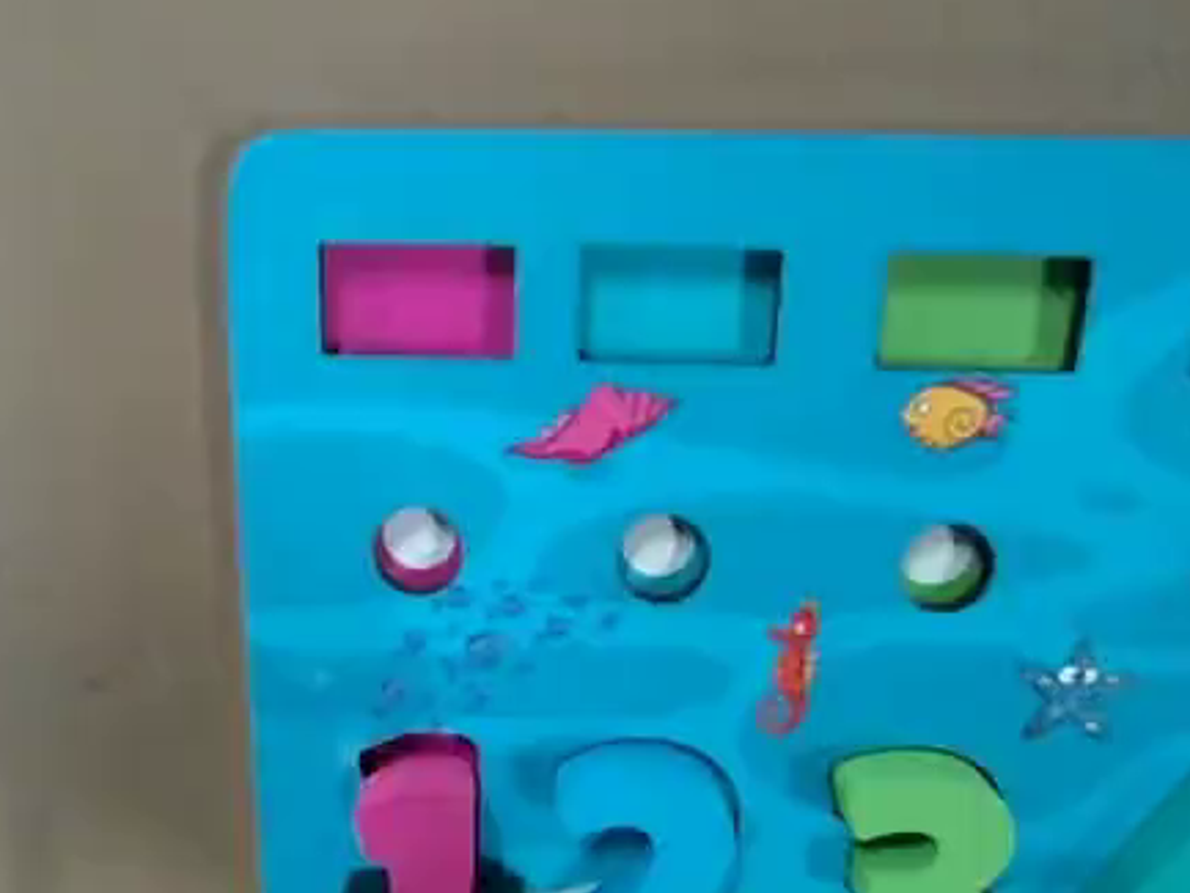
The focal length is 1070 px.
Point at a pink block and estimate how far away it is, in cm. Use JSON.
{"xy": [416, 300], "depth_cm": 13.6}
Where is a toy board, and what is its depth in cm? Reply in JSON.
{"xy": [812, 548], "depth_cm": 14.0}
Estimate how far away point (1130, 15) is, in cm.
12.5
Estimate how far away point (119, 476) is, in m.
0.148
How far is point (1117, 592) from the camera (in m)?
0.139
